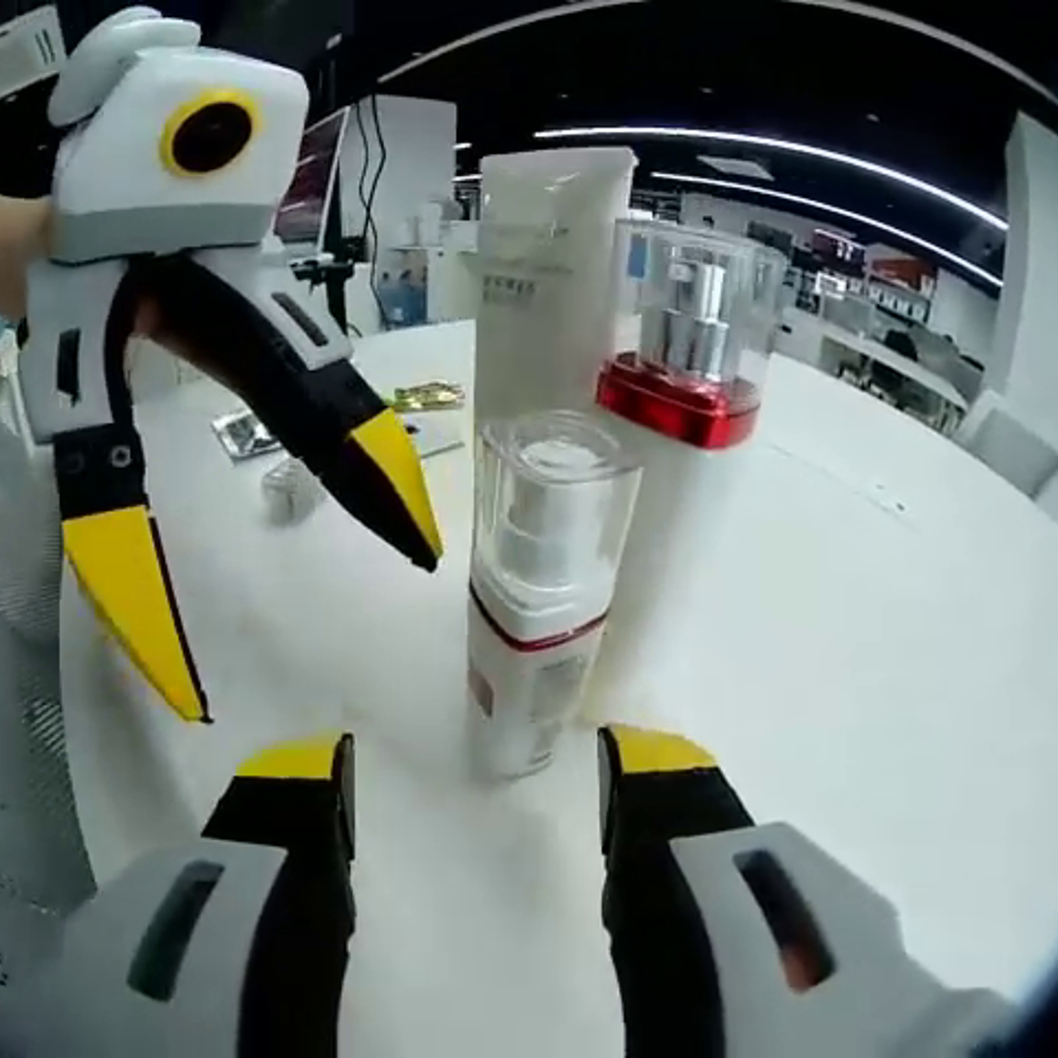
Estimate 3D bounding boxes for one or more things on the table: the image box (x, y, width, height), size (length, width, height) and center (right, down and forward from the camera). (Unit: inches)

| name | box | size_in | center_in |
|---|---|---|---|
| small clear bottle | [467, 410, 172, 368] | [1.2, 1.1, 4.8] | [0.0, 1.4, 4.8] |

